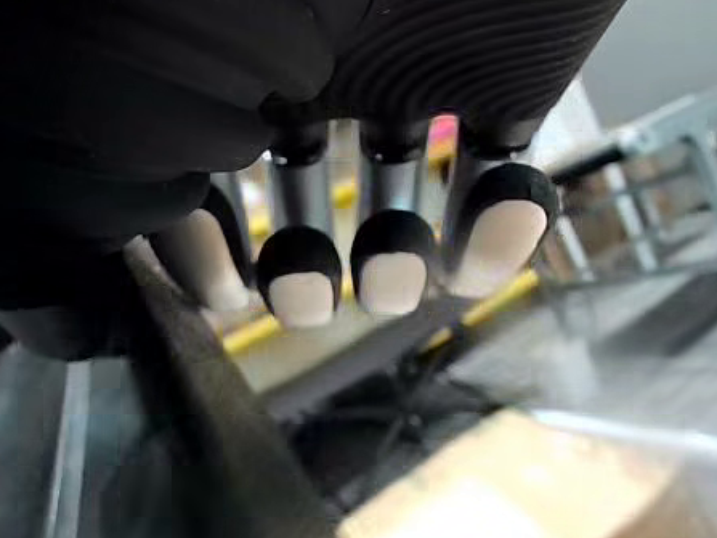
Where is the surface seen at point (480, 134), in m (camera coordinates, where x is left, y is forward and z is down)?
(-0.023, 0.099, -0.026)

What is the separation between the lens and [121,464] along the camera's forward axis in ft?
0.228

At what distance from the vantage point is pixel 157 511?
6.0cm

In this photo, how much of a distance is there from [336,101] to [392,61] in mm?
12

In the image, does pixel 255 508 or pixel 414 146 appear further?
pixel 414 146

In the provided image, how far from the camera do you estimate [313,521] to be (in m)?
0.070

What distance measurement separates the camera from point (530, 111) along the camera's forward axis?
3.60 inches

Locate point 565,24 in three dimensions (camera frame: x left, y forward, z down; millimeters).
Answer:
(-28, 72, -33)

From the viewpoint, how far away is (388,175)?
0.371ft

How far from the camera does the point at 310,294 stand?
108 mm

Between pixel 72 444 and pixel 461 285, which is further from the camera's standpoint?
pixel 461 285

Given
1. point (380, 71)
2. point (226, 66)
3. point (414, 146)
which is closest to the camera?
point (226, 66)

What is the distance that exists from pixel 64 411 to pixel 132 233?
49 mm

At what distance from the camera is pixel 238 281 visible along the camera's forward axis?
0.109 m

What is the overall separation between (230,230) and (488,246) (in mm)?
55

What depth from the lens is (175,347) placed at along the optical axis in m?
0.079

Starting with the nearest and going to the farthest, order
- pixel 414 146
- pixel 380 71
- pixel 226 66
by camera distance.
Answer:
pixel 226 66, pixel 380 71, pixel 414 146

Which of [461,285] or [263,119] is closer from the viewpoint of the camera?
[263,119]

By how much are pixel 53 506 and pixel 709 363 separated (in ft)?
5.115

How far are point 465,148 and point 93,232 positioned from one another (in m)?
0.074

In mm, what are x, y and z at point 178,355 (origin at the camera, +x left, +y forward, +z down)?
(30, 77, 15)

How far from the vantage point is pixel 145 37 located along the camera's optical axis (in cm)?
4.4

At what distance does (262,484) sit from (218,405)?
1.4 centimetres
